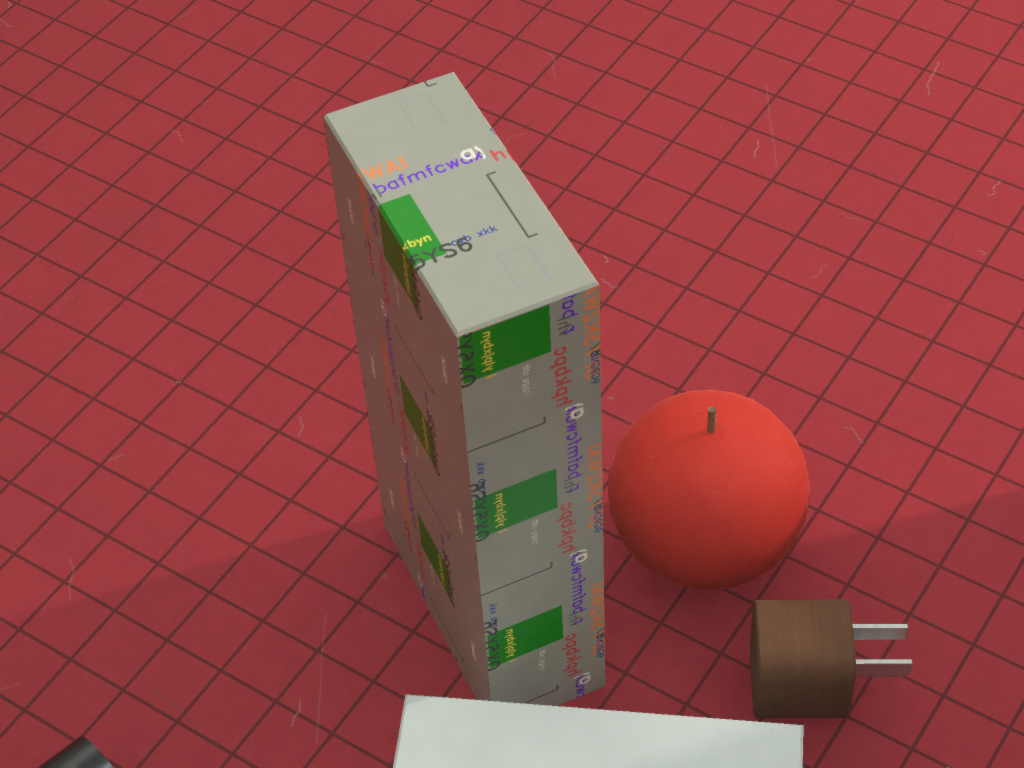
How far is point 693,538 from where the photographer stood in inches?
24.28

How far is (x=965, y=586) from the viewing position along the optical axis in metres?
0.652

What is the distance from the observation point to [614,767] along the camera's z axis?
1.896ft

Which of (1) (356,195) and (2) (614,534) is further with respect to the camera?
(2) (614,534)

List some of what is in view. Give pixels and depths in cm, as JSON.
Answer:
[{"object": "charger", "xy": [812, 657], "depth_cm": 59.9}]

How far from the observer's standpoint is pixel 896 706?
2.046ft

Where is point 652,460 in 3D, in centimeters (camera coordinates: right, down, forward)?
(4.3, 2.3, 62.2)

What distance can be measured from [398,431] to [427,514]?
26mm

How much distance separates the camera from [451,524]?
1.873 feet

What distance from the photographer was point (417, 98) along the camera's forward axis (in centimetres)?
54.1

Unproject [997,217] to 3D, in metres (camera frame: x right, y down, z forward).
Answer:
(0.182, -0.062, 0.759)

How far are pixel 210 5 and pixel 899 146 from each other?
29.7cm

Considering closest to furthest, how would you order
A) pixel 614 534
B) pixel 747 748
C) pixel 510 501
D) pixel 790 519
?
1. pixel 510 501
2. pixel 747 748
3. pixel 790 519
4. pixel 614 534

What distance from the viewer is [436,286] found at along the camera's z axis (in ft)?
1.626

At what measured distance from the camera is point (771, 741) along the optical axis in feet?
1.906

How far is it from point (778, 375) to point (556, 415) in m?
0.207

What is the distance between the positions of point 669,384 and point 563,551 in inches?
6.15

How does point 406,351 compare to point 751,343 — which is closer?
point 406,351
